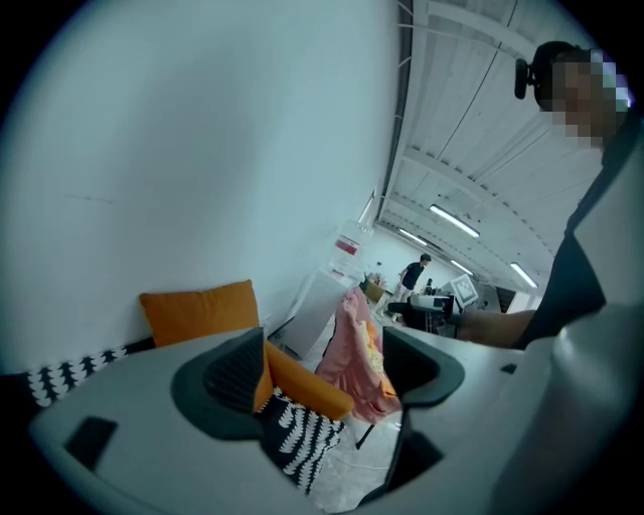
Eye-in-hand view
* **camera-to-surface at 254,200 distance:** 448 mm
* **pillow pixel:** 198,310
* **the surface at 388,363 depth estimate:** 101 mm
